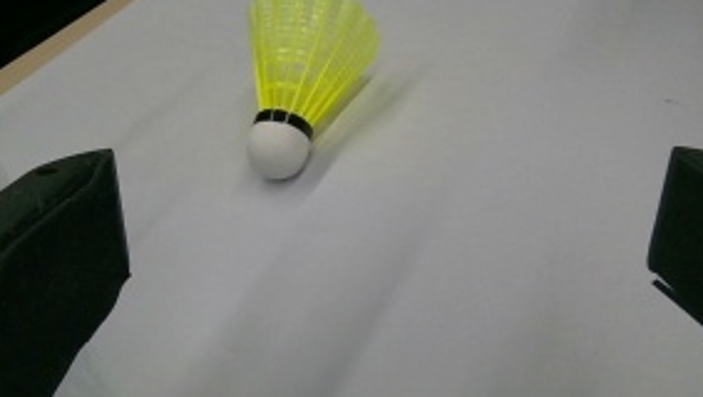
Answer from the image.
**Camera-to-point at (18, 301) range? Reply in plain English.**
The depth of the point at (18, 301) is 64 mm.

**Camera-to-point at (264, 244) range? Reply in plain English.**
The depth of the point at (264, 244) is 211 mm.

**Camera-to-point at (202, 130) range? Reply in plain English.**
The depth of the point at (202, 130) is 274 mm.

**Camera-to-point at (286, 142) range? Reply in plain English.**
The depth of the point at (286, 142) is 222 mm.

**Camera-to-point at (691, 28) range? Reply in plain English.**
The depth of the point at (691, 28) is 251 mm.

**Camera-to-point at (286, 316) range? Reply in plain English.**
The depth of the point at (286, 316) is 186 mm.

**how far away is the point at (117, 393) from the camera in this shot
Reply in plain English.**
In camera coordinates, the point at (117, 393) has a depth of 179 mm.

